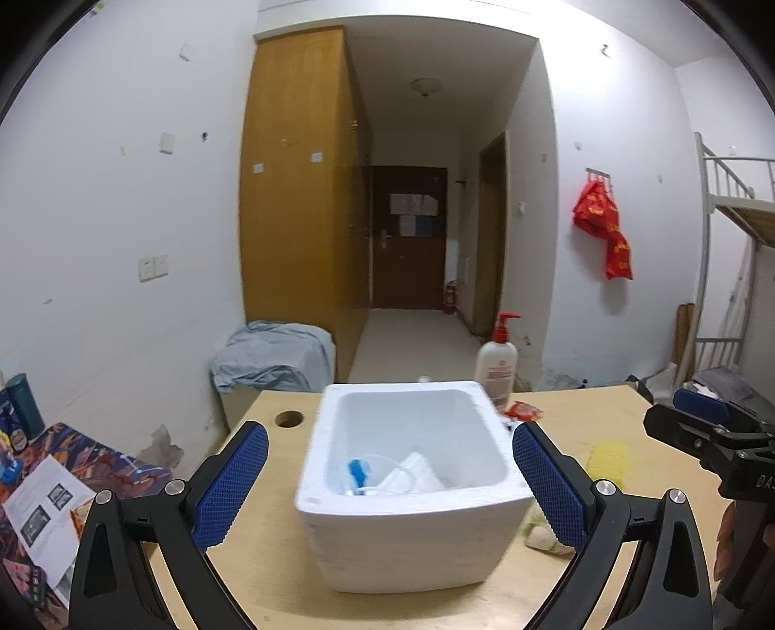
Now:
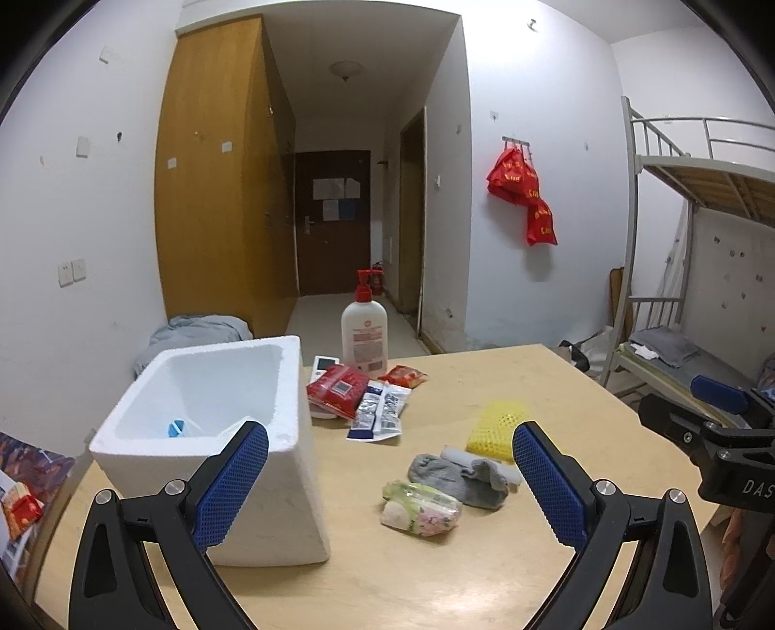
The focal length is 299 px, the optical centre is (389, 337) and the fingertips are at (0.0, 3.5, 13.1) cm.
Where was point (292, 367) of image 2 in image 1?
[493, 416]
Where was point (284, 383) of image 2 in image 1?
[497, 433]
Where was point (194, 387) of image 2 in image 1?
[366, 425]
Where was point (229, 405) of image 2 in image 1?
[399, 442]
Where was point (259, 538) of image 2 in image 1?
[454, 566]
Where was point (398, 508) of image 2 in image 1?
[544, 532]
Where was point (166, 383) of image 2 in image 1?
[340, 421]
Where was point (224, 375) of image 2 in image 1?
[402, 415]
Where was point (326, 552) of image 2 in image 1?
[490, 573]
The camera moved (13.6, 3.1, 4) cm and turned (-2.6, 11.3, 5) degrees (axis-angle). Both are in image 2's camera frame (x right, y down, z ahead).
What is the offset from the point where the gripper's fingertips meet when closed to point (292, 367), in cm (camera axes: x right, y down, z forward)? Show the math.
Match in image 1: (493, 416)
Lens distortion: too large to triangulate
Depth: about 25.0 cm
Right of the camera: about -8.4 cm
Down from the camera: about 2.6 cm
Offset = (right, down, depth) - fingertips = (-8.4, 2.6, 25.0) - (0.0, 3.5, 13.1) = (-8.4, -0.9, 11.9) cm
Between the fingers? no
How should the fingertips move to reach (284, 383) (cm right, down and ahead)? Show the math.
Match in image 1: (497, 433)
Lens distortion: too large to triangulate
Depth: about 22.6 cm
Right of the camera: about -8.3 cm
Down from the camera: about 3.6 cm
Offset = (right, down, depth) - fingertips = (-8.3, 3.6, 22.6) - (0.0, 3.5, 13.1) = (-8.3, 0.1, 9.5) cm
Between the fingers? no
